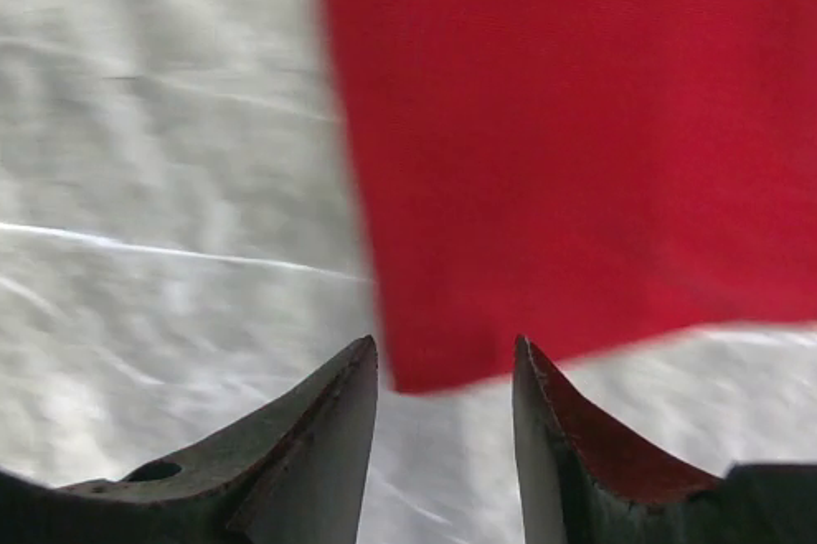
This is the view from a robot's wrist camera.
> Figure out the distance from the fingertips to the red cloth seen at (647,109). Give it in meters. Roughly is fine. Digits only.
0.08
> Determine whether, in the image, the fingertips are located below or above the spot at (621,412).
above
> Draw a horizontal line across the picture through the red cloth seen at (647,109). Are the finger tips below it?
yes
